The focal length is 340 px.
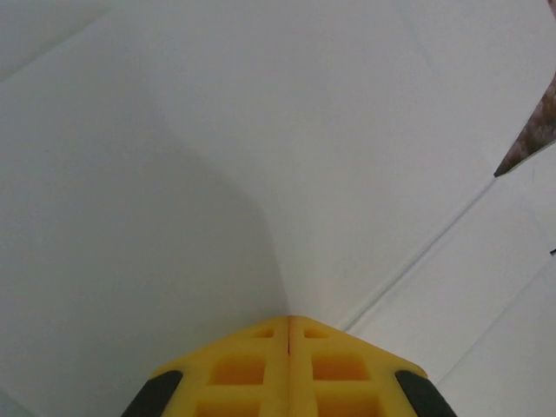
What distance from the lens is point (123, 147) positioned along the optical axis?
81 millimetres

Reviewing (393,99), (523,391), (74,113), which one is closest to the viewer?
(74,113)

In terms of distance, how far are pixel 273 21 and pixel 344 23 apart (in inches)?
0.81

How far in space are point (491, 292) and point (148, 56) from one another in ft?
0.421

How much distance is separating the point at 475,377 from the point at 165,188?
0.395ft

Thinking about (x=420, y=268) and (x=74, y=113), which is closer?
(x=74, y=113)

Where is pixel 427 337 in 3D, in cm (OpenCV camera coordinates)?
(4.7, 4.2, 11.0)

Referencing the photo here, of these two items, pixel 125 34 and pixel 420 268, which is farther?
pixel 420 268

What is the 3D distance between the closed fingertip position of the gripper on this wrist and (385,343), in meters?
0.034

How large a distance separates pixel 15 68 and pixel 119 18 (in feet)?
0.082

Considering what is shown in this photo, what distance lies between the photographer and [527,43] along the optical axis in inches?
4.45

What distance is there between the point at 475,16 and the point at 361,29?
0.041 meters

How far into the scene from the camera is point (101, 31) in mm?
78

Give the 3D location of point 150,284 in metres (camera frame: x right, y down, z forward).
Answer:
(-0.033, 0.019, 0.085)

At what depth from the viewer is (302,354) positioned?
0.069 m

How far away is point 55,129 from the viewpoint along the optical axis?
3.01 inches

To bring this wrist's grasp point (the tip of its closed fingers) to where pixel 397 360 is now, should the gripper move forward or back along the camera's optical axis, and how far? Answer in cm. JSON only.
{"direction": "back", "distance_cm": 2.7}

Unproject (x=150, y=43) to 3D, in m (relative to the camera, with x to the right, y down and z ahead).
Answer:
(-0.031, -0.040, 0.081)

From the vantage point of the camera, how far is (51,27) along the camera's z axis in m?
0.075

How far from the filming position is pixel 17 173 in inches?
2.96

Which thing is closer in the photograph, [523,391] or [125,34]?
[125,34]

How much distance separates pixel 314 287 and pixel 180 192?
4.5 centimetres

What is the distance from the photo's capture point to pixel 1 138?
0.242 ft

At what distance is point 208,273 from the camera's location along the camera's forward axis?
89mm

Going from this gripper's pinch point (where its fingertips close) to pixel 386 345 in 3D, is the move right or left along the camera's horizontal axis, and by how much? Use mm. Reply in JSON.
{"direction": "right", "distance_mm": 31}

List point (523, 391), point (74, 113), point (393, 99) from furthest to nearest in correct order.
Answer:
1. point (523, 391)
2. point (393, 99)
3. point (74, 113)

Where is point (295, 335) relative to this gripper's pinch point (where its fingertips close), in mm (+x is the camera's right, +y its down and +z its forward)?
(2, -6, -16)
